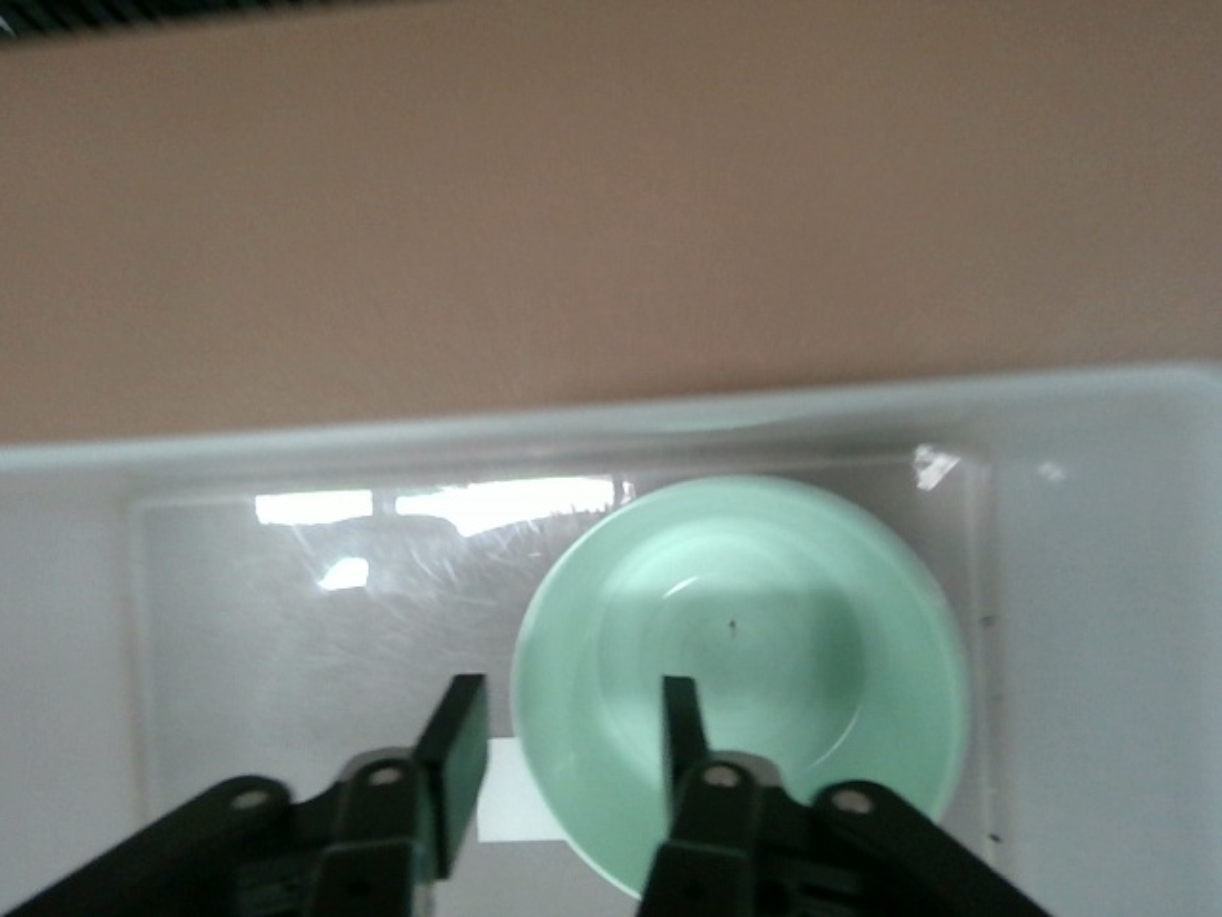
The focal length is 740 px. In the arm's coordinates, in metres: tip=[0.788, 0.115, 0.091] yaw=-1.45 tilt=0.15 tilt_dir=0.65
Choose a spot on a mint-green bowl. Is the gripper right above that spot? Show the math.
Mint-green bowl: at (757, 587)
Going straight down, the gripper lands at: (603, 667)
Gap right in the picture ≈ 0.050 m
Gap up in the picture ≈ 0.024 m
Picture right, in the arm's axes = (cos(yaw), sin(yaw)) = (cos(-1.45), sin(-1.45)) = (0.121, -0.993)
Picture up, in the arm's axes = (-sin(yaw), cos(yaw)) = (0.993, 0.121)
Move = gap right · picture right + gap up · picture up = 0.050 · (0.121, -0.993) + 0.024 · (0.993, 0.121) = (0.030, -0.047) m
New position = tip + move = (0.788, 0.115) + (0.030, -0.047) = (0.818, 0.068) m
Length of the move = √(0.030² + (-0.047)²) = 0.056 m
Lined up (within 0.02 m)? 0.056 ≥ 0.02, so no
